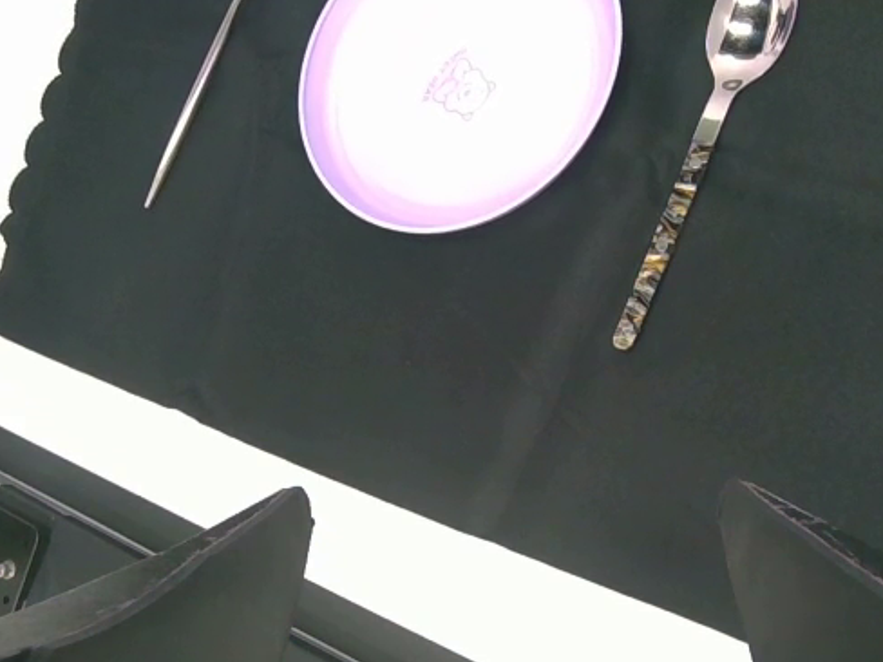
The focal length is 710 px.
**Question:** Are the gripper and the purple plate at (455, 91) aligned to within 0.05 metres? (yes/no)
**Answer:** no

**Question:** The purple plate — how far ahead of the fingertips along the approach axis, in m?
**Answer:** 0.336

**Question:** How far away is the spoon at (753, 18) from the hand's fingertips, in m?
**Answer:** 0.322

